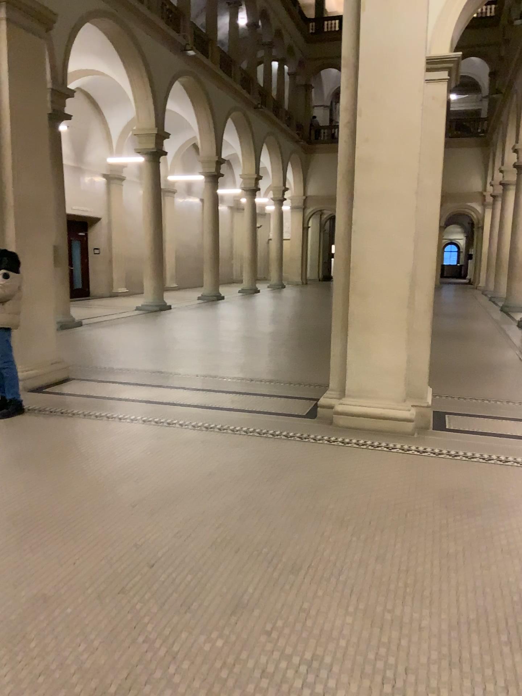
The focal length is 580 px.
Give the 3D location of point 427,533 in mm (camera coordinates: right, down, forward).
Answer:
(940, 1085, 3254)

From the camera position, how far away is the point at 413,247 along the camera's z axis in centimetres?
497

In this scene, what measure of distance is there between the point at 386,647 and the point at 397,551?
78 cm

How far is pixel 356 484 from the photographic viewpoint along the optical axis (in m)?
3.92

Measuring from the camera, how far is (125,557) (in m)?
2.94

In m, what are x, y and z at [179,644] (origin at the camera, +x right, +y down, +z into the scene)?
(-0.32, 1.21, 2.30)

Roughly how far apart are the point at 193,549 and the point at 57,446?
79.7 inches

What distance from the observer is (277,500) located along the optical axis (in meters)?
3.66

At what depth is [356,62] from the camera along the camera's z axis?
15.8 feet

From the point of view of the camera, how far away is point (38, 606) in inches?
100.0

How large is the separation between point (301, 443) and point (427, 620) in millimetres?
2374

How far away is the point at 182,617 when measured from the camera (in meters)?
2.47

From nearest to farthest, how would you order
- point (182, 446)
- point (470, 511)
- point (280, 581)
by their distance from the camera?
point (280, 581)
point (470, 511)
point (182, 446)

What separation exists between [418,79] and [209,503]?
3.70 m

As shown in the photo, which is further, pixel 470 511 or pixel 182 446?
pixel 182 446

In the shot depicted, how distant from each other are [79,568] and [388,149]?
155 inches

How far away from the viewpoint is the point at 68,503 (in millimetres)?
3570

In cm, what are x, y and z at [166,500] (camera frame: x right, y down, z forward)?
(-59, 100, 363)

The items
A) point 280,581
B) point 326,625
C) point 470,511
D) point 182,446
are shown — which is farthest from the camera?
point 182,446

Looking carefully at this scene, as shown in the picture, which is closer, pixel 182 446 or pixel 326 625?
pixel 326 625

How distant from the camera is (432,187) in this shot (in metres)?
4.98

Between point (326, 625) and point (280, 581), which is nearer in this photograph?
point (326, 625)

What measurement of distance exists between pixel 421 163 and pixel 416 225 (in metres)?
0.52
